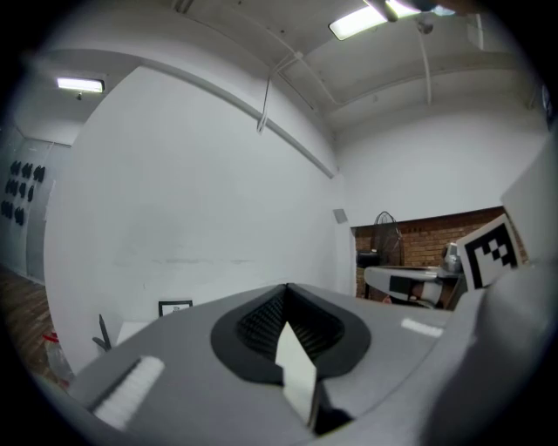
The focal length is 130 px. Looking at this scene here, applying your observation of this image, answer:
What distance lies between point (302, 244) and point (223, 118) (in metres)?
1.14

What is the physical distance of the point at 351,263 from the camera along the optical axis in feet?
5.14

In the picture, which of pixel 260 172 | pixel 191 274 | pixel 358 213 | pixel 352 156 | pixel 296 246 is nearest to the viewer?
pixel 191 274

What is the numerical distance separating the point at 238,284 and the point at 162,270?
1.268ft

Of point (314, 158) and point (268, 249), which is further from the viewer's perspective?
point (314, 158)

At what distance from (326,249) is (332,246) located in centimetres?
18.0

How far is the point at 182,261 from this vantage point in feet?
1.63

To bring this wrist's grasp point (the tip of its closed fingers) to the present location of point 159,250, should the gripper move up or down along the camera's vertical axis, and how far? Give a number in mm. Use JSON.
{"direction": "down", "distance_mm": 67}

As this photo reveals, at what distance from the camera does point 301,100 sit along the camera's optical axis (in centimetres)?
147.2

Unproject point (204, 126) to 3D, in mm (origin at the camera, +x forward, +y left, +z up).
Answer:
(620, 454, 572)

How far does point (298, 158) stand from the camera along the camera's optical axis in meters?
1.28

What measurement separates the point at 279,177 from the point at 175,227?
0.80 m

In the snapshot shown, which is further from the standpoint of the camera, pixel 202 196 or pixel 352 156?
pixel 352 156

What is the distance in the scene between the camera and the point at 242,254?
72.0cm

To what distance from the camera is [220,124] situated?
694 millimetres

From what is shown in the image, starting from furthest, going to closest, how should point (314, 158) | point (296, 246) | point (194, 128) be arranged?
point (314, 158) > point (296, 246) > point (194, 128)

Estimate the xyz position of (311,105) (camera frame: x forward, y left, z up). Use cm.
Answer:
(162.6, -48.8, 181.7)

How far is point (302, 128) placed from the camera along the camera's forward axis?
1325 mm

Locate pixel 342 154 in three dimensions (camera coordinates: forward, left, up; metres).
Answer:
(1.939, -1.032, 1.130)

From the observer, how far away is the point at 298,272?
1040mm

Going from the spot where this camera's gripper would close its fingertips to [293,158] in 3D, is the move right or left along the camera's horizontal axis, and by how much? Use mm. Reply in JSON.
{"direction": "right", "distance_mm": 119}

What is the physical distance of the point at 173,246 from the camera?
478mm

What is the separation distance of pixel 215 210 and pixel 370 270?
68.4 centimetres

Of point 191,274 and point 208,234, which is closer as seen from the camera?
point 191,274

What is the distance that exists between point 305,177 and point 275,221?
668mm

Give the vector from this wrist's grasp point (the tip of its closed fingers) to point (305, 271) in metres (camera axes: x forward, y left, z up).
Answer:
(1.003, -0.215, -0.385)

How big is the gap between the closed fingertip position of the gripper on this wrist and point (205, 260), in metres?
0.61
